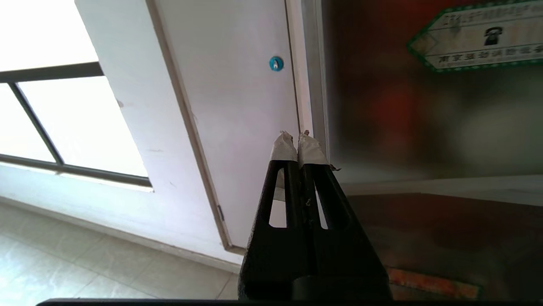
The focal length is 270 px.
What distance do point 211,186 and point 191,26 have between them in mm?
752

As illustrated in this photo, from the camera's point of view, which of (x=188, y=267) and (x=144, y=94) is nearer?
(x=144, y=94)

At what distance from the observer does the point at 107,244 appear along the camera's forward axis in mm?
2062

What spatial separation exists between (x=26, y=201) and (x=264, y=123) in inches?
114.58

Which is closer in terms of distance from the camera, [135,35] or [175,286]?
[135,35]

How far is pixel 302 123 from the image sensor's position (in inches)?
40.27

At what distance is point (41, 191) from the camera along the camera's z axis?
2374 millimetres

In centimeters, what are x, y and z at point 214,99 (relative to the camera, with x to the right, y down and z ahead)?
(-24.2, -22.6, 112.6)

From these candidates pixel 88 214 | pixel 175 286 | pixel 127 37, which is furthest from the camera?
pixel 88 214

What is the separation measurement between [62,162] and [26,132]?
370 millimetres

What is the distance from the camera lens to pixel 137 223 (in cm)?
190.1

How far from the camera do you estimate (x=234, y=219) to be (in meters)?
1.46

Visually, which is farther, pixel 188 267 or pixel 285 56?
pixel 188 267

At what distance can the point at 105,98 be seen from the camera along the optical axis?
1.50 m

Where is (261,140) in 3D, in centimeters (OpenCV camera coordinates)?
(-5.1, -5.5, 113.6)

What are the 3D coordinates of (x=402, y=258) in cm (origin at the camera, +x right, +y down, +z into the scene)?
(41.1, 33.0, 86.6)

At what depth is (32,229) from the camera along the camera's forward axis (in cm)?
239.2

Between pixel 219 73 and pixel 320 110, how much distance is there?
63.5 cm

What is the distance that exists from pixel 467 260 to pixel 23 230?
323.0 centimetres

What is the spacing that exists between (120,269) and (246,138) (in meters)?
1.40

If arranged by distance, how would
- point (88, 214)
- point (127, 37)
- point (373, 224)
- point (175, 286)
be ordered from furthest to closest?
1. point (88, 214)
2. point (175, 286)
3. point (127, 37)
4. point (373, 224)

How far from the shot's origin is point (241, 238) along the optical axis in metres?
1.52

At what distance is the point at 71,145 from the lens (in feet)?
6.29
